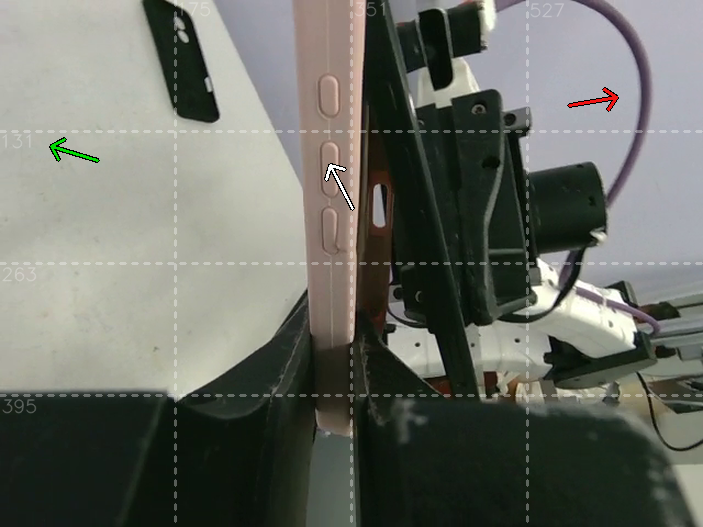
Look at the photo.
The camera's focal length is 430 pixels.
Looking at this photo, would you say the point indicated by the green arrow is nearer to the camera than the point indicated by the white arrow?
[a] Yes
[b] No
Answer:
b
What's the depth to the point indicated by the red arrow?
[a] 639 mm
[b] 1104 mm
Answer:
a
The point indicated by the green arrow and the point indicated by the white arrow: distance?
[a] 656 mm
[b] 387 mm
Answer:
b
